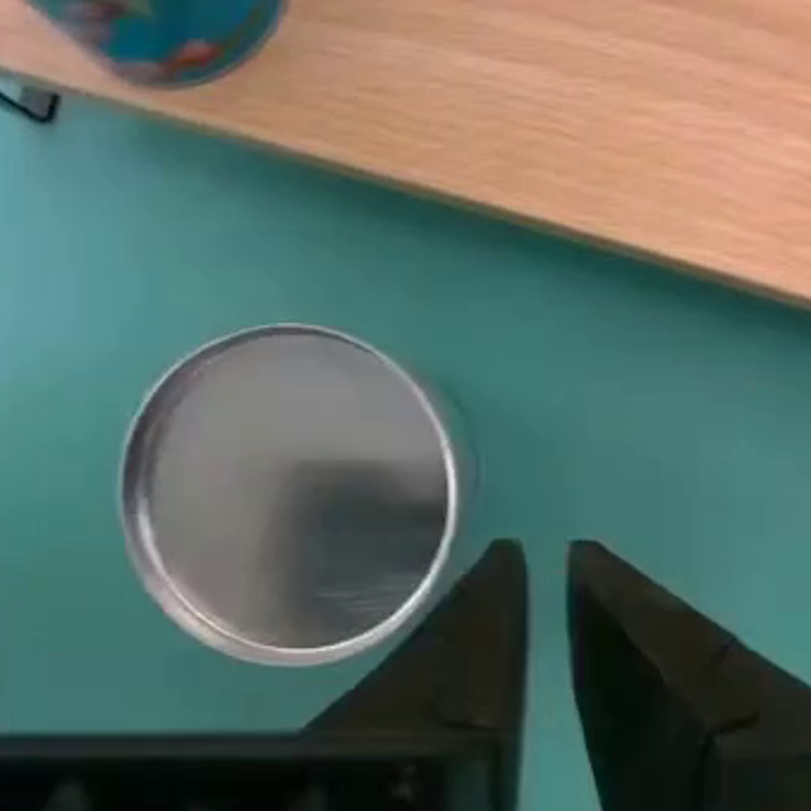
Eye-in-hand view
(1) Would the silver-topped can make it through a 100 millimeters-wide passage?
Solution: Yes.
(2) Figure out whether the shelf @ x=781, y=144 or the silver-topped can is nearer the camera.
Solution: The silver-topped can.
